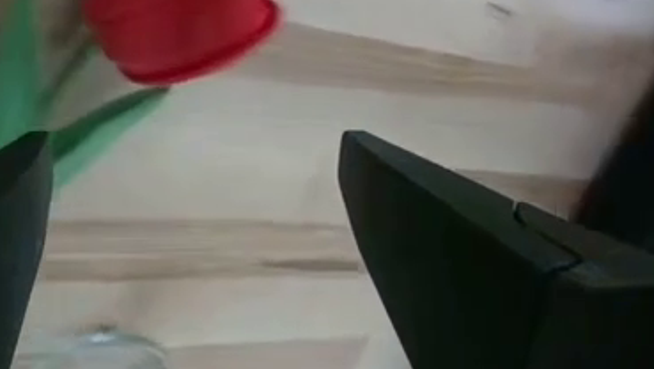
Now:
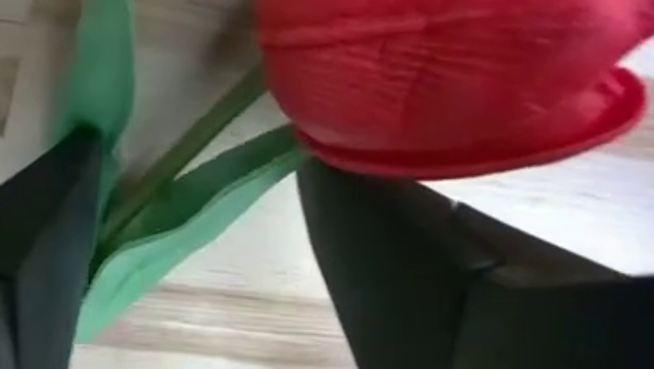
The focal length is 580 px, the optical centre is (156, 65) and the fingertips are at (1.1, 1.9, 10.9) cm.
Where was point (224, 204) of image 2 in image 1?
[90, 144]
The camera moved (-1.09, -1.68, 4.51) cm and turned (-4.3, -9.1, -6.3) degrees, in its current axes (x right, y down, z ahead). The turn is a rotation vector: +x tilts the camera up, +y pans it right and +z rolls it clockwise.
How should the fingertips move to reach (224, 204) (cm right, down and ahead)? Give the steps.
In image 1: (90, 144)
Lens distortion: small
With the camera's turn undone = (90, 144) rotated by (4.3, 9.1, 6.3) degrees = (177, 97)
Shift in y = 97 − 204 = -107 px
Pixels from centre = 97 − 65 = 32 px
Depth = (focal length × move down − pixels from centre × move ahead) / shift = (580 × (-1.68) − 32 × 4.51) / (-107) = (-974.4 − 144.32) / (-107) = -1118.72 / (-107) = 10.5 cm
Right of the camera = (x − centre x) × depth / focal length = (224 − 156) × 10.5 / 580 = 1.2 cm
Down from the camera = (y − centre y) × depth / focal length = (204 − 65) × 10.5 / 580 = 2.5 cm
Offset = (right, down, depth) − fingertips = (1.2, 2.5, 10.5) − (1.1, 1.9, 10.9) = (0.1, 0.6, -0.4) cm
Is that point where the fingertips would close? yes
